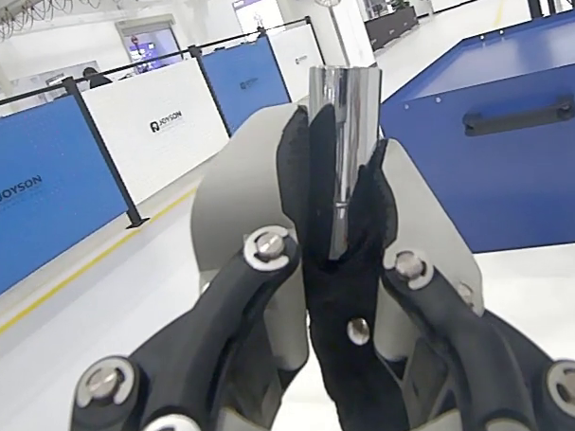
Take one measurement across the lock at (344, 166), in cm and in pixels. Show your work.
True size ≈ 4.7 cm
Edges: (344, 66), (344, 249)
Size in the image = 249 - 66 = 183 px
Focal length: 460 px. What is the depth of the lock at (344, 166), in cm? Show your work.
Depth = focal length * true size / size in the image = 460 * 4.7 / 183 = 11.8 cm
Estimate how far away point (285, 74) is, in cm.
599.8
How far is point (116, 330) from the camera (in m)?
2.063
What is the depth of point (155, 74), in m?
4.086
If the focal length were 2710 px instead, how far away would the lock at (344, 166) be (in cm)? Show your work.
Depth = focal length * true size / size in the image = 2710 * 4.7 / 183 = 69.6 cm
